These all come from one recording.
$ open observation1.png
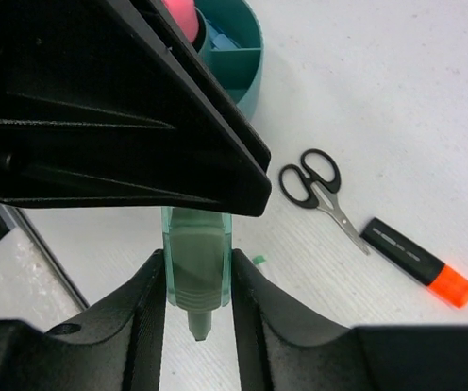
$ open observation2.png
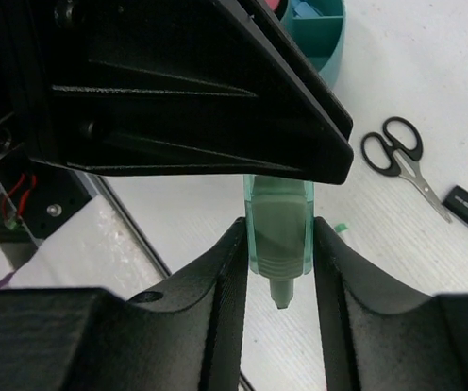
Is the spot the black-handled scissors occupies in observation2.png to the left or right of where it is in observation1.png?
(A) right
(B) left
A

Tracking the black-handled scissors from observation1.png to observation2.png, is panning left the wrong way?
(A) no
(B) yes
B

